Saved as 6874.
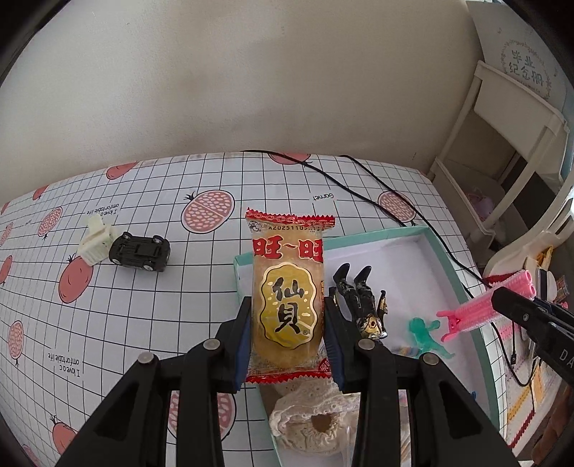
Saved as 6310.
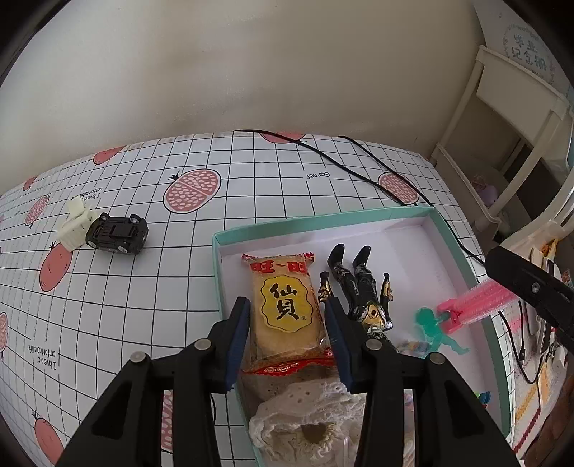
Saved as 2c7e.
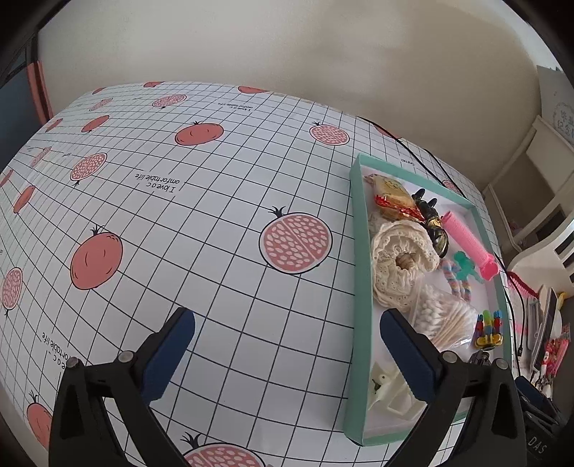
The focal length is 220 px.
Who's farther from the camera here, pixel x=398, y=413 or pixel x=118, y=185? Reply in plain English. Pixel x=118, y=185 sits farther back.
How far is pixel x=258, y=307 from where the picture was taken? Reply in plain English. 16.6 centimeters.
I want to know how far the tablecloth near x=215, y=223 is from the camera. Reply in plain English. Looks like 19.8 centimeters.
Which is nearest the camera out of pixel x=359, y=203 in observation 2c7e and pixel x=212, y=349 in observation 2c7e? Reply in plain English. It's pixel x=212, y=349 in observation 2c7e.
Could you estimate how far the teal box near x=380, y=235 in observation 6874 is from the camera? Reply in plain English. 22.2 centimeters or so.
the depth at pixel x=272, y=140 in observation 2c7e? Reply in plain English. It's 28.2 centimeters away.
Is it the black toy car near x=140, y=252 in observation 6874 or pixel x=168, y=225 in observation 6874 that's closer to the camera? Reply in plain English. The black toy car near x=140, y=252 in observation 6874.
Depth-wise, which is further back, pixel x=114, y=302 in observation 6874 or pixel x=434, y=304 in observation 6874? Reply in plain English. pixel x=434, y=304 in observation 6874
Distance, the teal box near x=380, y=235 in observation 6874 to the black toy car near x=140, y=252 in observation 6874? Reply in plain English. Roughly 24.7 centimeters in a straight line.
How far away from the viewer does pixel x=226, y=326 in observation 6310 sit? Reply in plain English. Pixel x=226, y=326 in observation 6310 sits about 9.3 centimeters away.
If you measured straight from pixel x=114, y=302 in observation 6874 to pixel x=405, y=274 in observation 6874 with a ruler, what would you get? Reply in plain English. The distance is about 31.9 centimeters.
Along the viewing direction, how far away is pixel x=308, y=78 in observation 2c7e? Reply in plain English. Pixel x=308, y=78 in observation 2c7e sits about 39.6 centimeters away.
